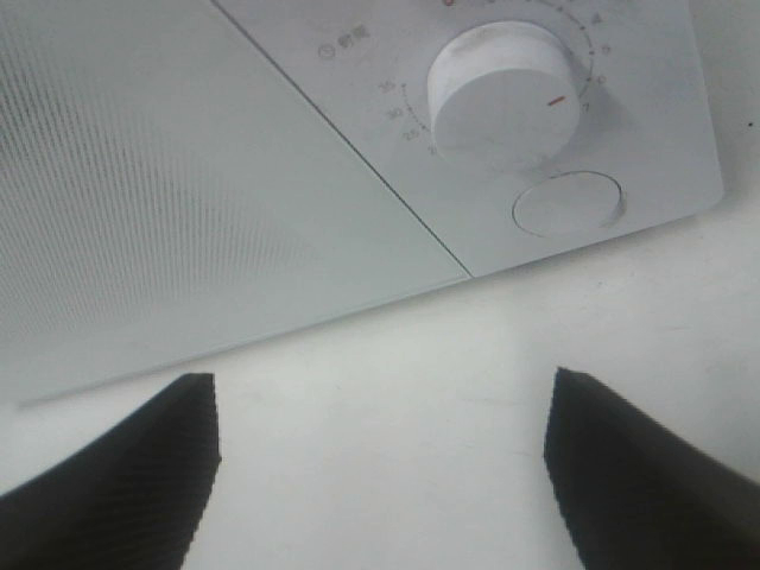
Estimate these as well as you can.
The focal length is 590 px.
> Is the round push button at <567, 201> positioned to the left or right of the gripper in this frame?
Right.
